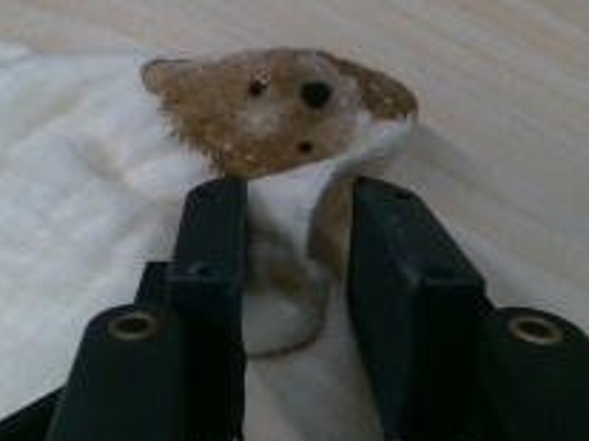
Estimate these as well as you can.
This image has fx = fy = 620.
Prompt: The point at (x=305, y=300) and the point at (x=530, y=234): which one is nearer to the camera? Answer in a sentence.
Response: It looks like the point at (x=305, y=300) is nearer.

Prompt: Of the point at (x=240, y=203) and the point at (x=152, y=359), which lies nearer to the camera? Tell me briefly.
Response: Looks like the point at (x=152, y=359).

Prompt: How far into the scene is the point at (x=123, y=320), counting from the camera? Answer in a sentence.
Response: The point at (x=123, y=320) sits about 6.9 centimeters away.

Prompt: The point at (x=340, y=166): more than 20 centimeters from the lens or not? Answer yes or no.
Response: No.

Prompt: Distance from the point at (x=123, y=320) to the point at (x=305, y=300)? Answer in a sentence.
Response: I'd say 3.2 centimeters.

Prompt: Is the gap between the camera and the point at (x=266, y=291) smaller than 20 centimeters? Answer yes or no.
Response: Yes.

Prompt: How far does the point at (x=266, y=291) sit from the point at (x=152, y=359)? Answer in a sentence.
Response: They're about 3.1 centimeters apart.

